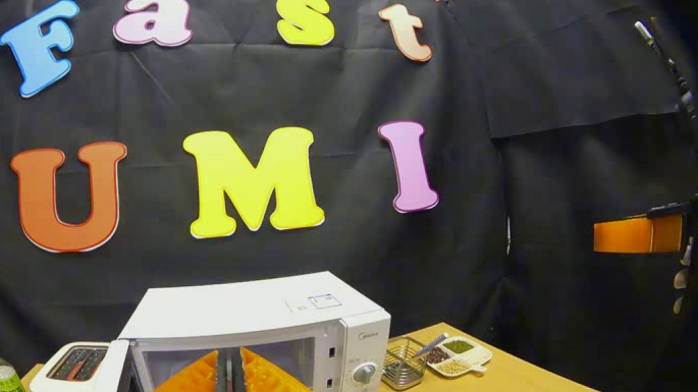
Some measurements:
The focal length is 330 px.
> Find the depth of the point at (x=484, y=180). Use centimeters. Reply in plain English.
Looking through the camera, the point at (x=484, y=180) is about 102.5 cm away.
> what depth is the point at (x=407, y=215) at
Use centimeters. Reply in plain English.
The range from the camera to the point at (x=407, y=215) is 92.4 cm.
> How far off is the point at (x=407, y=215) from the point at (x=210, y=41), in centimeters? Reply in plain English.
The segment joining the point at (x=210, y=41) and the point at (x=407, y=215) has a length of 76.9 cm.
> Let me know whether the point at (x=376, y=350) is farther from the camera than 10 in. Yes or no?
yes
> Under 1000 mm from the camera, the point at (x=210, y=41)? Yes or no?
yes
